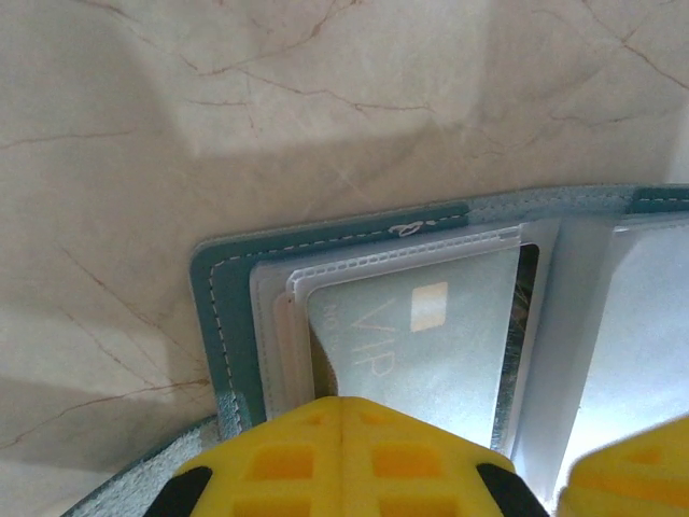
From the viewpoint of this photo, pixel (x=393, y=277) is 85 mm away.
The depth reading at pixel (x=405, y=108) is 79 mm.
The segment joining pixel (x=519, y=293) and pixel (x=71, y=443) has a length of 101 mm.
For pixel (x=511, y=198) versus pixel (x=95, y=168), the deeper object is pixel (x=511, y=198).
